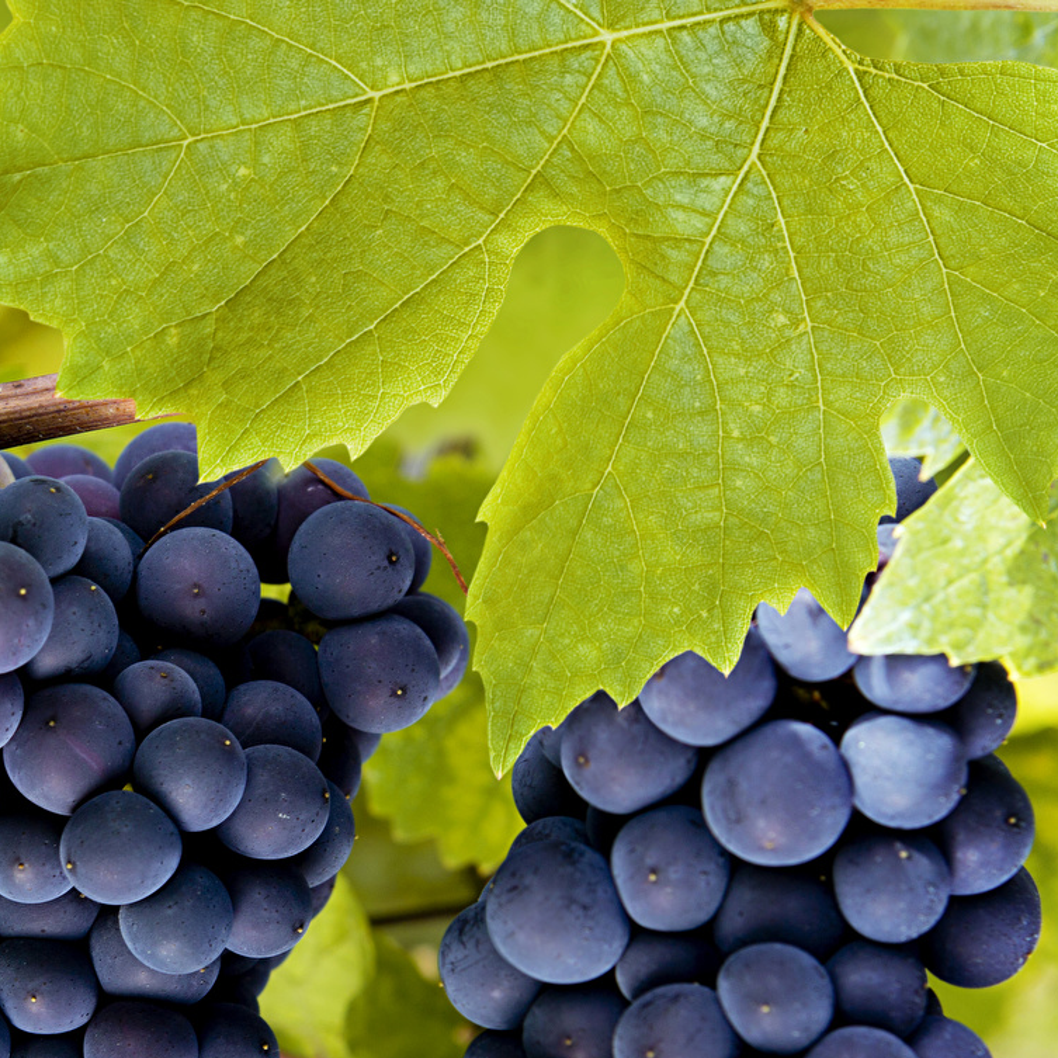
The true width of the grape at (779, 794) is 1.5 cm.
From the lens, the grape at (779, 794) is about 21.8 cm away.
